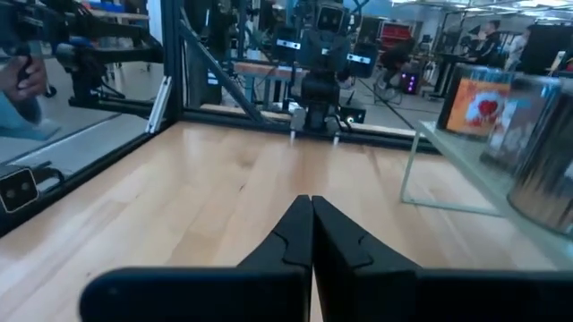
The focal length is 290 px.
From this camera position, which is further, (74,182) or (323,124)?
(323,124)

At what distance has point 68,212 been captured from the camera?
36.9 centimetres

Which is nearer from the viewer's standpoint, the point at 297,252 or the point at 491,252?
the point at 297,252

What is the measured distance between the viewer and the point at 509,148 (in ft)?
0.903

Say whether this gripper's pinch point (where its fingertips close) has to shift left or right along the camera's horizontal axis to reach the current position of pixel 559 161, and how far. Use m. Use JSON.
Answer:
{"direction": "right", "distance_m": 0.170}

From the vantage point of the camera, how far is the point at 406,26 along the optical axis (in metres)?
4.205

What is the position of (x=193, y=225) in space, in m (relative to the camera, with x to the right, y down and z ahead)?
(-0.117, 0.084, 0.373)

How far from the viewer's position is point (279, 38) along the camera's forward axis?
0.524m

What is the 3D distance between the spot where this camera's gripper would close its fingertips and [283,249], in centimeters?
4.5

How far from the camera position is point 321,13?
517mm

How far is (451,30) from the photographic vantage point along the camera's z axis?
4.069 m

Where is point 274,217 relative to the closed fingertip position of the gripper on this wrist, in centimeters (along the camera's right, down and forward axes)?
(-2.6, 6.2, 29.9)

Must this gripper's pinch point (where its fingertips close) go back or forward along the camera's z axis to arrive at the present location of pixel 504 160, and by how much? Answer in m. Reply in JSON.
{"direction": "forward", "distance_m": 0.171}

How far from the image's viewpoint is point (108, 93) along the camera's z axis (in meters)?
0.782

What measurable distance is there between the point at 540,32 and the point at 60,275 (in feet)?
15.729

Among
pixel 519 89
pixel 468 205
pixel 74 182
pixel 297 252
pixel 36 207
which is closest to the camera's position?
pixel 297 252

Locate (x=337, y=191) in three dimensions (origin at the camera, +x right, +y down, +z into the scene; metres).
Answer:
(0.090, 0.054, 0.494)

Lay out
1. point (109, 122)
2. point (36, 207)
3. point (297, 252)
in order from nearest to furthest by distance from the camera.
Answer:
point (297, 252) → point (36, 207) → point (109, 122)

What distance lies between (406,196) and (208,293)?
0.519m

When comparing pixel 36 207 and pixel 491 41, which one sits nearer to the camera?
pixel 36 207

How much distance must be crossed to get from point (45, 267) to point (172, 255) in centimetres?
11.9

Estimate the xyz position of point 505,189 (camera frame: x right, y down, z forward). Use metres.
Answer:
(0.191, 0.025, 0.250)

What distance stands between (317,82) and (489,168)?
0.430 metres

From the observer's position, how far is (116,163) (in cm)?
50.2

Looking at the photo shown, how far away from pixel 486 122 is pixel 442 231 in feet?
0.532

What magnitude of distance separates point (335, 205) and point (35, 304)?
14.32 inches

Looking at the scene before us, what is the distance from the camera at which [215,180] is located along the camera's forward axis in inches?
19.09
